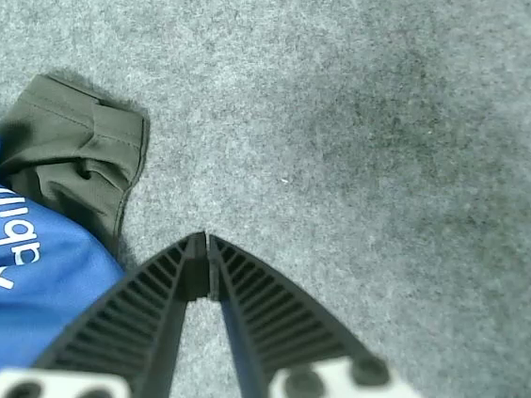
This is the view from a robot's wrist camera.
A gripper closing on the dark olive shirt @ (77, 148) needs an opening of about eight centimetres.
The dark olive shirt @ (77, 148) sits twenty-two centimetres from the camera.
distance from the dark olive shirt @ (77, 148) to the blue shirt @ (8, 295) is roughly eight centimetres
